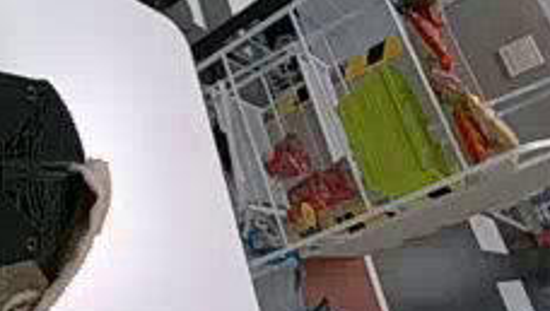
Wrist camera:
Is it the spot at pixel (290, 109) or the spot at pixel (408, 261) that's closer to the camera?
A. the spot at pixel (408, 261)
B. the spot at pixel (290, 109)
B
Is it the spot at pixel (358, 90) or the spot at pixel (524, 256) that's closer to the camera?
A. the spot at pixel (524, 256)
B. the spot at pixel (358, 90)
B
Is it the spot at pixel (34, 66) or the spot at pixel (486, 32) that's closer to the camera?
A. the spot at pixel (34, 66)
B. the spot at pixel (486, 32)
A
What's the straight distance from the spot at pixel (290, 109) over to the spot at pixel (34, 66)?
A. 359 cm
B. 205 cm
B
How far off is the spot at pixel (418, 131) from whoever took this picture?
A. 141 cm
B. 36 cm
C. 71 cm
A
Measure the spot at pixel (486, 32) to the spot at pixel (524, 256), straight line.
A. 5147 cm
B. 2759 cm
C. 1479 cm
D. 793 cm
D
Checking: how far is the spot at pixel (358, 90) from the spot at pixel (408, 261)?
A. 250 cm
B. 465 cm
C. 134 cm
A
